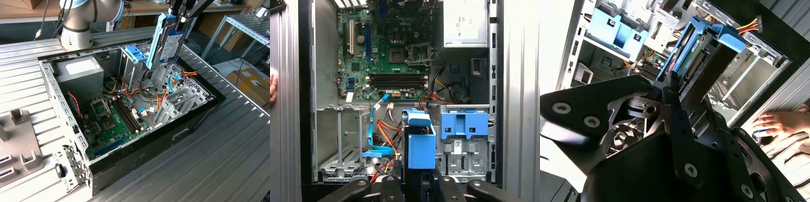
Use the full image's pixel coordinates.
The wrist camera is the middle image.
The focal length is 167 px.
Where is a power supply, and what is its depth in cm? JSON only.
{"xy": [466, 23], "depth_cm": 29.9}
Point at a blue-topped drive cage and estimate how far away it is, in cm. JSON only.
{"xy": [464, 126], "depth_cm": 29.3}
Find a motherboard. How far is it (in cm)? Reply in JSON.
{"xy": [387, 50], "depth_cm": 44.0}
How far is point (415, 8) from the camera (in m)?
0.391
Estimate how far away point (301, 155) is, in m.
0.292
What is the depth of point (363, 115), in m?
0.334
